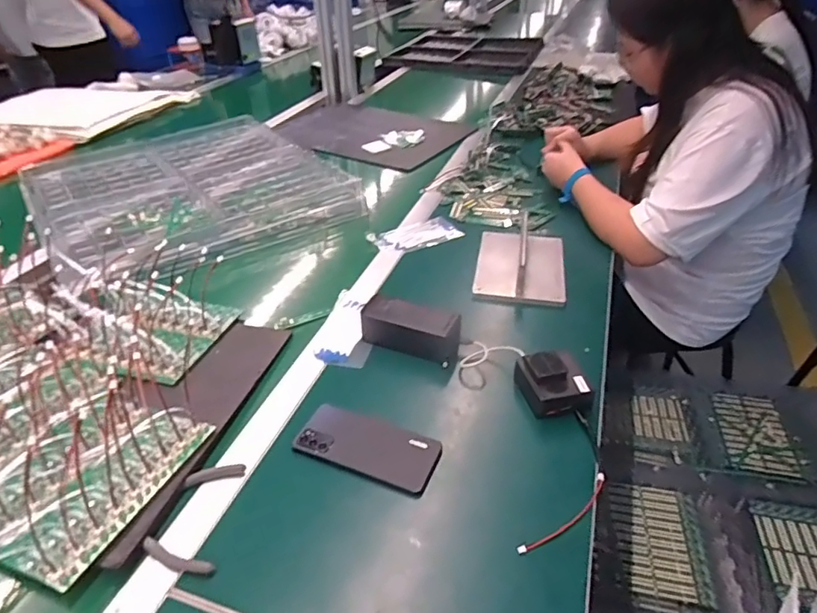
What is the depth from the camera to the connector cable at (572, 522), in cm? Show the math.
Opposite edges: (520, 555), (605, 477)
Actual size parallel to the image plane ≈ 11.4 cm
Apparent size = √((605 - 520)² + (555 - 477)²) = 115 px
Focal length ≈ 540 px
Distance from the camera = focal length · actual size / apparent size = 540 · 11.4 / 115 = 53.5 cm
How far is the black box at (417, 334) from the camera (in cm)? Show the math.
Opposite edges: (361, 317), (459, 341)
Actual size parallel to the image plane ≈ 13.7 cm
Apparent size = √((459 - 361)² + (341 - 317)²) = 101 px
Distance from the camera = focal length · actual size / apparent size = 540 · 13.7 / 101 = 73.2 cm
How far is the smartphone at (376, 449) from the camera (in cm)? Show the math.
Opposite edges: (306, 422), (433, 471)
Actual size parallel to the image plane ≈ 15.2 cm
Apparent size = √((433 - 306)² + (471 - 422)²) = 136 px
Distance from the camera = focal length · actual size / apparent size = 540 · 15.2 / 136 = 60.4 cm
